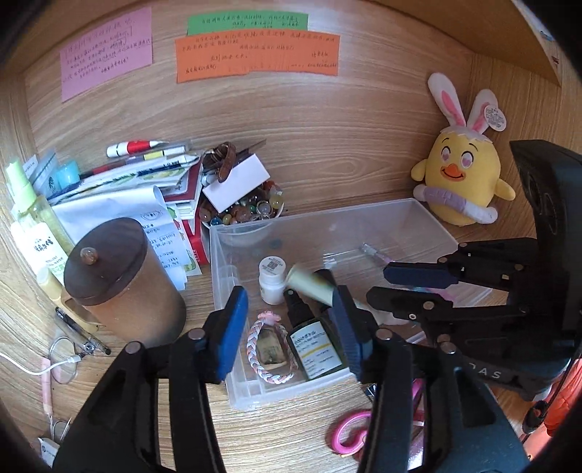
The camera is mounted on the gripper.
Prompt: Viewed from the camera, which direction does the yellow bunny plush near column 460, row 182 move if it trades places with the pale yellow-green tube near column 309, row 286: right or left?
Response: left

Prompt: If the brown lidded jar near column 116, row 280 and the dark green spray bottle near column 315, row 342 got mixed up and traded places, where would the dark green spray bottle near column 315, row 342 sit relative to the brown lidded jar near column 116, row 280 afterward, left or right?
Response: left

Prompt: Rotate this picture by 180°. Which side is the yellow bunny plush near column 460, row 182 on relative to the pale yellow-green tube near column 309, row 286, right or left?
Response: left

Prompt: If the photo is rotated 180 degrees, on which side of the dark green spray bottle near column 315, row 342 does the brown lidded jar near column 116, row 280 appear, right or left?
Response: right

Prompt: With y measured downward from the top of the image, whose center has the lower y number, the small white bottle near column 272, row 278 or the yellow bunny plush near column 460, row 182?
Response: the yellow bunny plush

